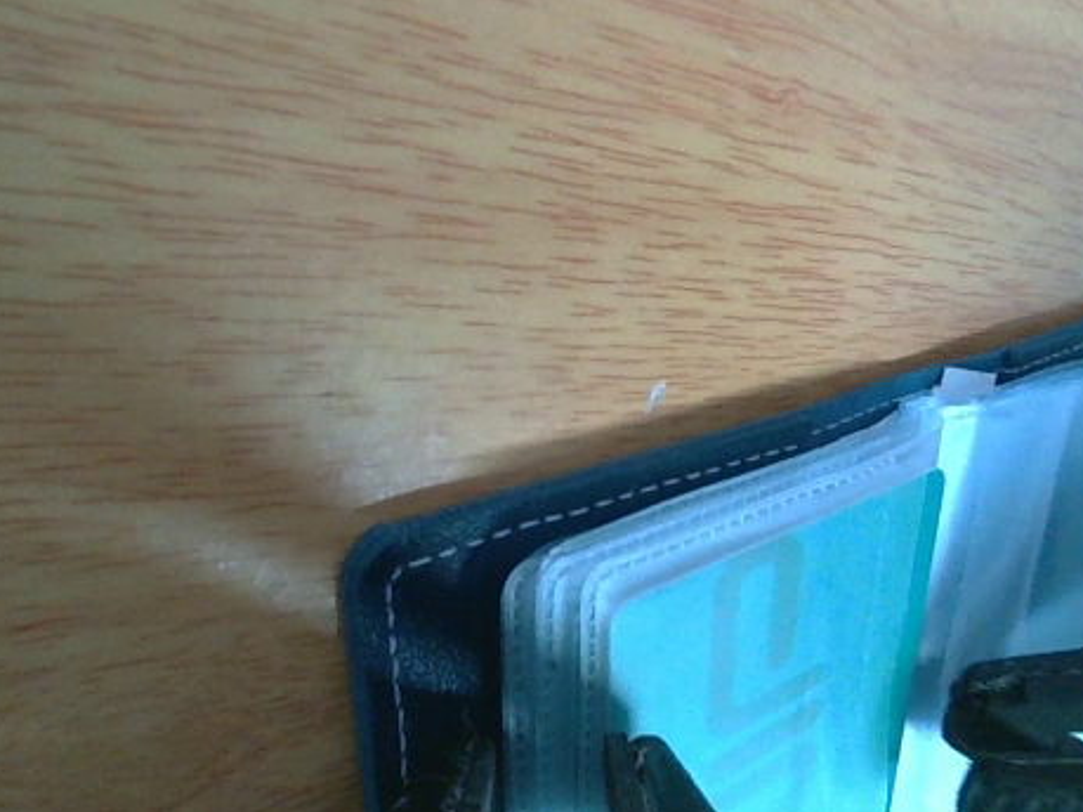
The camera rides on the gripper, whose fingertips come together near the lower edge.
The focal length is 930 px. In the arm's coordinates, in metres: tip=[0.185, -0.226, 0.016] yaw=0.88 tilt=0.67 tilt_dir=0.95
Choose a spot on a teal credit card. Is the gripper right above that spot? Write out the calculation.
Teal credit card: pixel (765, 662)
Spot straight below the gripper: (550, 787)
Gap right in the image: about 0.028 m
Gap up in the image: about 0.005 m
Image right, in the arm's axes = (cos(yaw), sin(yaw)) = (cos(0.88), sin(0.88)) = (0.637, 0.771)
Image up, in the arm's axes = (-sin(yaw), cos(yaw)) = (-0.771, 0.637)
Move = gap right * image right + gap up * image up = 0.028 * (0.637, 0.771) + 0.005 * (-0.771, 0.637) = (0.014, 0.025) m
Goal = tip + move = (0.185, -0.226) + (0.014, 0.025) = (0.199, -0.201) m
Distance to move = sqrt(0.014^2 + 0.025^2) = 0.029 m
Lined up (within 0.02 m)? 0.029 >= 0.02, so no
